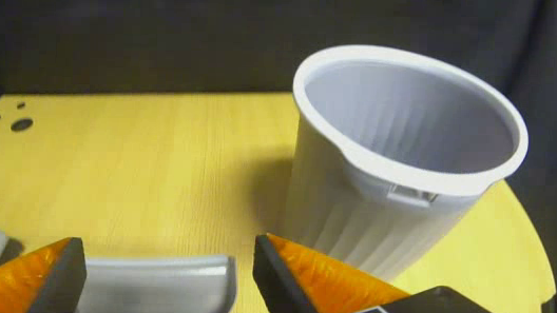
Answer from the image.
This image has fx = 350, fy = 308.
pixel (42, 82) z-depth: 54 centimeters.
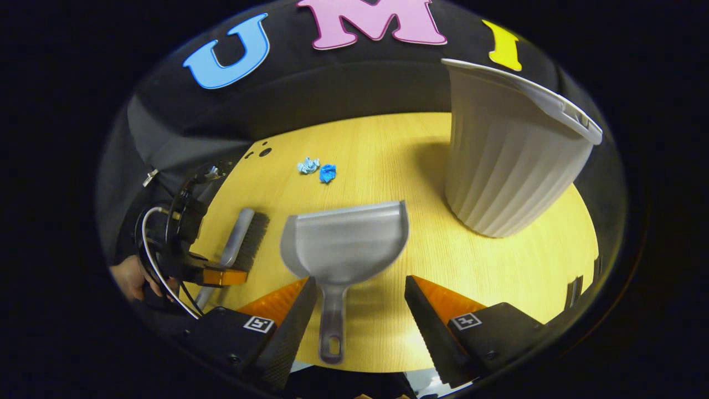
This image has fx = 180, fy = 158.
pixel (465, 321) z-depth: 6 centimeters.
